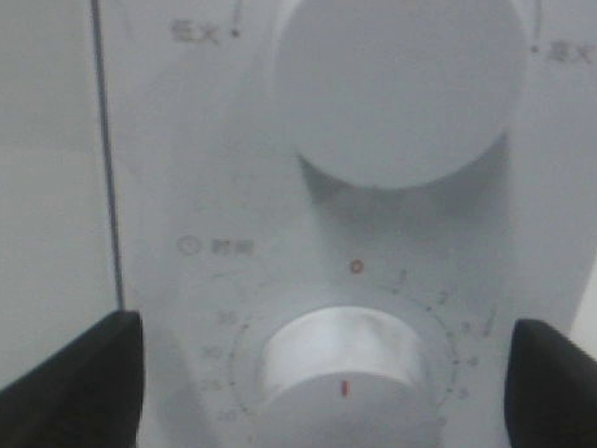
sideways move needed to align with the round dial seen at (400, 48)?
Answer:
right by 0.9 centimetres
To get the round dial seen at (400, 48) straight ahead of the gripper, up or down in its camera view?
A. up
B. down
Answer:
A
